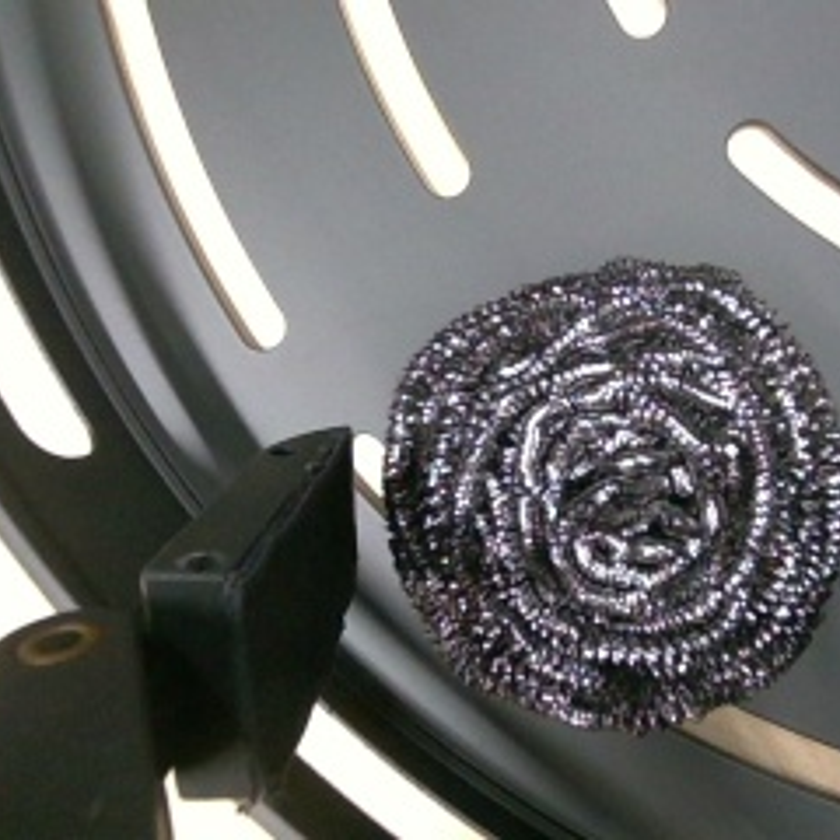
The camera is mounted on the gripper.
Which side of the image is free of the round steel wool scourer, right or left?

Left.

Suppose the round steel wool scourer gets nudged to the right in the picture; would it end up more centred?

No.

